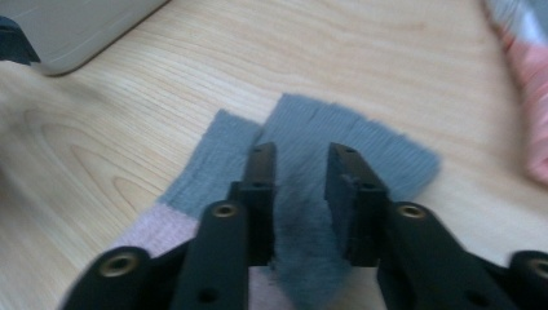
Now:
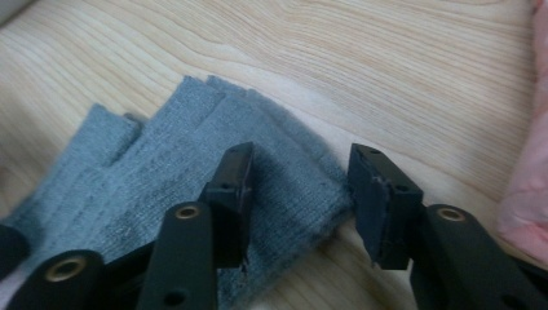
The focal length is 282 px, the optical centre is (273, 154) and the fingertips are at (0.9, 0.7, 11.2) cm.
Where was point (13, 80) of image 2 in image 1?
[104, 109]
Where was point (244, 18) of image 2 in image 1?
[302, 56]
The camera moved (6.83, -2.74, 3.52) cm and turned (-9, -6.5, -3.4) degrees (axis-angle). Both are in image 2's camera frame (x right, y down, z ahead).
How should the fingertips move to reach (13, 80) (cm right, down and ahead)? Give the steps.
Match in image 1: (104, 109)
Lens distortion: small
With the camera's turn undone = (104, 109) rotated by (9, 6.5, 3.4) degrees = (143, 57)
Parallax in x = 143 − 13 = 130 px
Pixels from centre = 143 − 273 = -130 px
Depth = (focal length × move right − pixels from centre × move ahead) / parallax = (282 × 6.83 − (-130) × 3.52) / 130 = (1926.06 − (-457.6)) / 130 = 2383.66 / 130 = 18.3 cm
Right of the camera ≈ -17.0 cm
Down from the camera ≈ -4.9 cm
Offset = (right, down, depth) − fingertips = (-17.0, -4.9, 18.3) − (0.9, 0.7, 11.2) = (-17.9, -5.6, 7.1) cm
Would closing now pinch that exact spot? no
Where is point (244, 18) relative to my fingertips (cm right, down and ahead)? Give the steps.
Match in image 1: (302, 56)
Lens distortion: small
With the camera's turn undone = (302, 56) rotated by (9, 6.5, 3.4) degrees = (346, 3)
Parallax in x = 346 − 244 = 102 px
Pixels from centre = 346 − 273 = 73 px
Depth = (focal length × move right − pixels from centre × move ahead) / parallax = (282 × 6.83 − 73 × 3.52) / 102 = (1926.06 − 256.96) / 102 = 1669.1 / 102 = 16.4 cm
Right of the camera = (x − centre x) × depth / focal length = (244 − 273) × 16.4 / 282 = -1.7 cm
Down from the camera = (y − centre y) × depth / focal length = (18 − 154) × 16.4 / 282 = -7.9 cm
Offset = (right, down, depth) − fingertips = (-1.7, -7.9, 16.4) − (0.9, 0.7, 11.2) = (-2.6, -8.6, 5.2) cm
Would closing now pinch that exact spot? no
